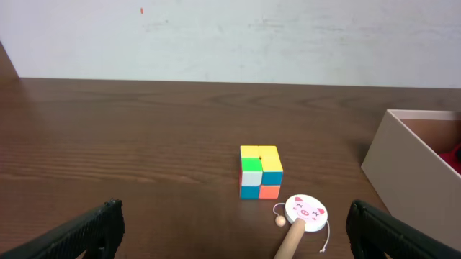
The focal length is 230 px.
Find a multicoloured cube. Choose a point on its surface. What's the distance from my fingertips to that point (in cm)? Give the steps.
Where the fingertips would meet: pixel (230, 212), depth ≈ 9.5 cm
Multicoloured cube: pixel (261, 172), depth ≈ 27.9 cm
Forward = object depth - fingertip depth = 27.9 - 9.5 = 18.4 cm
Right of the fingertips ≈ 3.5 cm
Down from the fingertips ≈ 1.7 cm
Distance = √(forward² + right² + down²) = √(18.4² + 3.5² + 1.7²) = 18.8 cm
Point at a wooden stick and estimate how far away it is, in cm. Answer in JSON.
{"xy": [289, 245], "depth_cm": 24.2}
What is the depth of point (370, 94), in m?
0.580
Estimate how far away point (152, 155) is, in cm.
37.2
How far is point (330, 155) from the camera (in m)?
0.382
